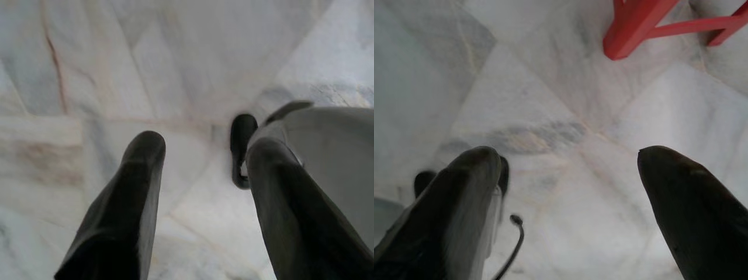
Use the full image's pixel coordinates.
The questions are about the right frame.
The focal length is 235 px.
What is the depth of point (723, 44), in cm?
65.8
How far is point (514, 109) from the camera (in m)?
0.630
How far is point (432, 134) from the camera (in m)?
0.624
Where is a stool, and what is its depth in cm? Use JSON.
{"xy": [636, 26], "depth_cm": 47.7}
